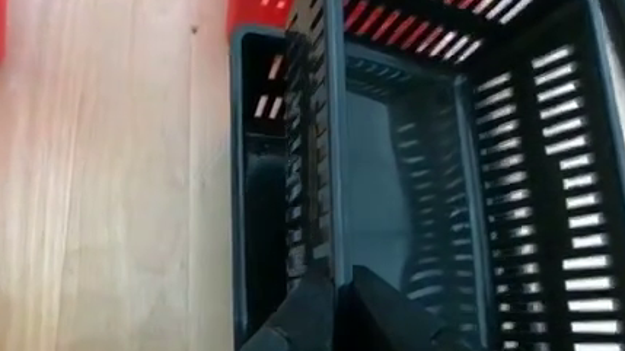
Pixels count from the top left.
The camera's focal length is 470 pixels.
3D distance between pixel (517,283) and pixel (485,340) (inches)	1.0
z offset pixel (485,340) from pixel (340,80) (inches)	2.5
pixel (606,75) range from camera (inches)	6.6
Distance (pixel (517,254), pixel (340,80)) (inches)	4.4
pixel (210,16) or pixel (468,274) farther away	pixel (210,16)
camera depth of pixel (517,283) (inches)	7.2
camera depth of pixel (517,254) (inches)	7.2
